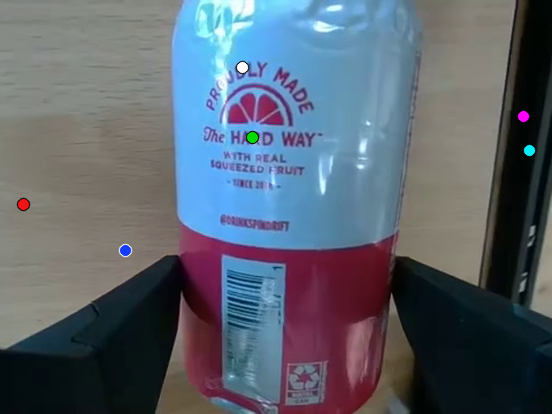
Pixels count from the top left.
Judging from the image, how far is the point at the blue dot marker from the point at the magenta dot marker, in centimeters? roughly 22.9 cm
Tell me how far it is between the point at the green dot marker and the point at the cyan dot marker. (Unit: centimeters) roughly 22.0 cm
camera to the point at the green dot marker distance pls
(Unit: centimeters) roughly 7.8 cm
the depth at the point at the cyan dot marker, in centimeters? roughly 23.0 cm
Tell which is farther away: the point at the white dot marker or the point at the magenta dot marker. the point at the magenta dot marker
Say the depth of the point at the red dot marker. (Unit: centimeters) roughly 11.8 cm
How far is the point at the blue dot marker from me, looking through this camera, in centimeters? roughly 13.3 cm
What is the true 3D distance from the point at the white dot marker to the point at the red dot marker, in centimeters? roughly 9.1 cm
